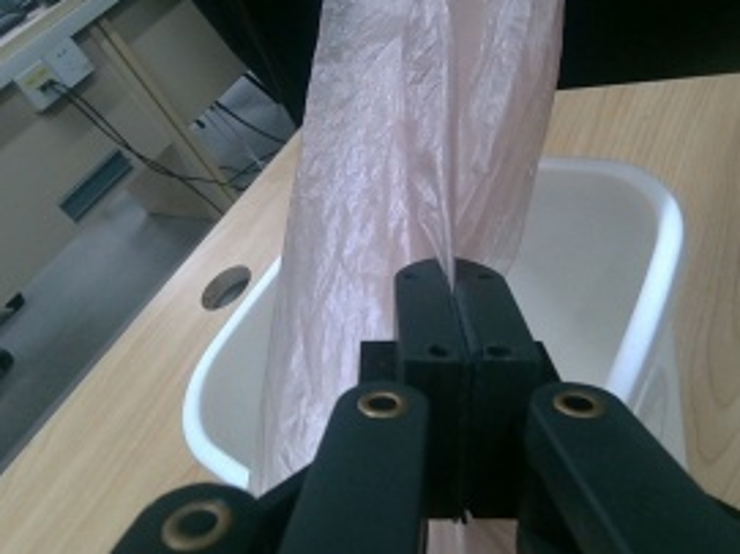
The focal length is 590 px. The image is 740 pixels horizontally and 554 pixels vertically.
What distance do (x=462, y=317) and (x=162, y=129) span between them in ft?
5.607

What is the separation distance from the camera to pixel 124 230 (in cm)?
218.5

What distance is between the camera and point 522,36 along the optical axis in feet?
0.447

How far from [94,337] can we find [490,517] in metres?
1.887

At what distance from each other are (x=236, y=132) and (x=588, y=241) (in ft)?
6.619

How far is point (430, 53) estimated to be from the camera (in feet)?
0.449

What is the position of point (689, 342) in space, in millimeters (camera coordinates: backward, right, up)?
(-289, 159, -33)

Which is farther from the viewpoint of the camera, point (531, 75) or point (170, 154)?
point (170, 154)

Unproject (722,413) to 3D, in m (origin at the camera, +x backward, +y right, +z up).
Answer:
(-0.260, 0.158, -0.061)

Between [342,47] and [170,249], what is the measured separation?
1.882 meters

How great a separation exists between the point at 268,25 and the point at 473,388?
1.469 meters

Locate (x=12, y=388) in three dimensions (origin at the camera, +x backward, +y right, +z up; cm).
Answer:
(-176.7, -105.7, -33.1)

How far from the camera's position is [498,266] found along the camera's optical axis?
129 millimetres

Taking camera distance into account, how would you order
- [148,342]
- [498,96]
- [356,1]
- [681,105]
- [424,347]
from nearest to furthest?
[424,347]
[498,96]
[356,1]
[681,105]
[148,342]

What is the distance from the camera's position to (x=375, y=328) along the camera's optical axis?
0.132 m

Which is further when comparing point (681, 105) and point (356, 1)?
point (681, 105)

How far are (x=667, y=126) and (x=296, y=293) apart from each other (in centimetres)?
35.4

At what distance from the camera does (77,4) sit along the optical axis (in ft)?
4.643

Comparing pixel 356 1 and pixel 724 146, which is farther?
pixel 724 146

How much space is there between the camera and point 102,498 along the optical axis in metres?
0.402

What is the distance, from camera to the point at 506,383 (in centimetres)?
7.7

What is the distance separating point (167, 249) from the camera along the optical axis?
194.3cm

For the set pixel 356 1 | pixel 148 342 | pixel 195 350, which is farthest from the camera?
pixel 148 342
